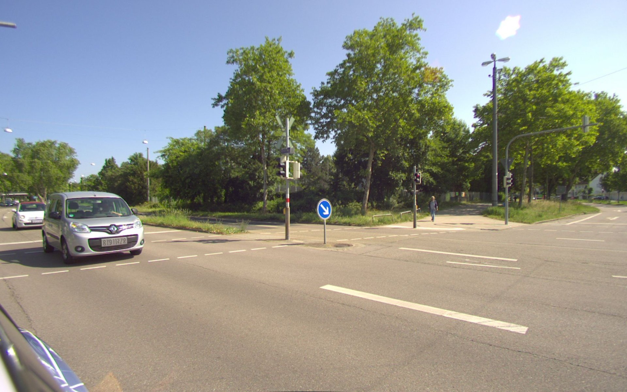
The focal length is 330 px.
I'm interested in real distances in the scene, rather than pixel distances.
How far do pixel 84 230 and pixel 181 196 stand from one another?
28690mm

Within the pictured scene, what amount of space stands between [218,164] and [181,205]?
51.8 ft

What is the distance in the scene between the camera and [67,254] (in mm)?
8295

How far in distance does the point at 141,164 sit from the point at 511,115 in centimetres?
6547

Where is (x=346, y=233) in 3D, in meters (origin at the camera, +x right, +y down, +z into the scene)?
(1.68, 1.66, 14.50)

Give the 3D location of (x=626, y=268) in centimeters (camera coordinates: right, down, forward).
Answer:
(638, 142, 653)

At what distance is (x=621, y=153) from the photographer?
1845 inches

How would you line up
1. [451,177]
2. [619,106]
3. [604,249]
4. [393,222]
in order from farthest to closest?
[619,106], [451,177], [393,222], [604,249]

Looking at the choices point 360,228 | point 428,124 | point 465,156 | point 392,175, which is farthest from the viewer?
point 465,156

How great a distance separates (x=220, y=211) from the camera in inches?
1400

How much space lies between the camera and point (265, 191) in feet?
95.3

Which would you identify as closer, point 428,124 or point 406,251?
point 406,251

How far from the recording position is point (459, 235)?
45.0 ft

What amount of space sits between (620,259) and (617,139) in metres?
53.0

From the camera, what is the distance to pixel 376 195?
32.0 meters

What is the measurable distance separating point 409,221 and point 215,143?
841 inches

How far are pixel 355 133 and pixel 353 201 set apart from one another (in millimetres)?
7373

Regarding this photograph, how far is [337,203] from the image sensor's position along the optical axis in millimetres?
29813

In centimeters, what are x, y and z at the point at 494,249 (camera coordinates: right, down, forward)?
(524, 149, 919)

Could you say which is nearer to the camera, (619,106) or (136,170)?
(619,106)

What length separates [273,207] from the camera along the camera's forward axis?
31543mm

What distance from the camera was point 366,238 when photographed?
12.1 m
